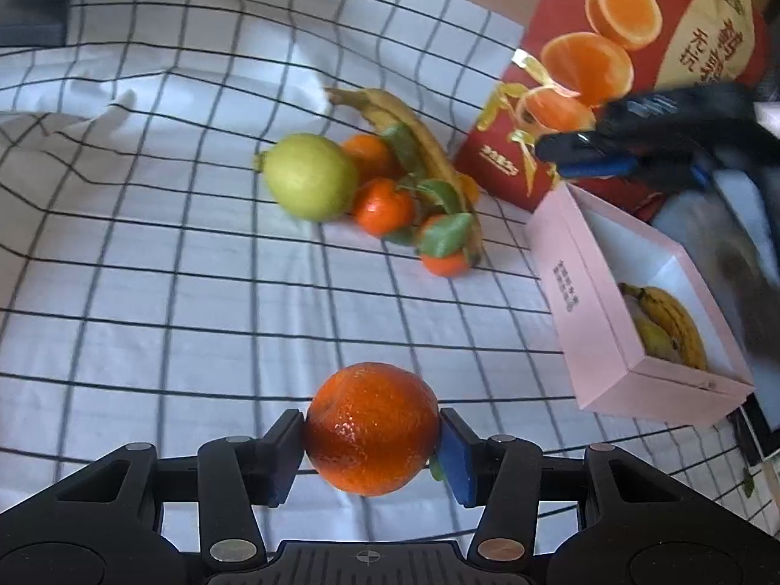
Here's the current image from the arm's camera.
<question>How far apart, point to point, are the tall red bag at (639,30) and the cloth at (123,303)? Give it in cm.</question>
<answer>It comes to 45.6 cm.</answer>
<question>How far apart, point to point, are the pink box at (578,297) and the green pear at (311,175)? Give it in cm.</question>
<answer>It comes to 21.3 cm.</answer>
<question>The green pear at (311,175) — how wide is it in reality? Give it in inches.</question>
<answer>Approximately 2.3 in.</answer>
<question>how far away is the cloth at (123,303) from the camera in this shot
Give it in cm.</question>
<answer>22.1 cm.</answer>
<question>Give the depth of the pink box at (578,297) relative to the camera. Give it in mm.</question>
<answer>Estimated at 317 mm.</answer>
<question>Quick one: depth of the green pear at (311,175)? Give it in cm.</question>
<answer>27.8 cm or so.</answer>
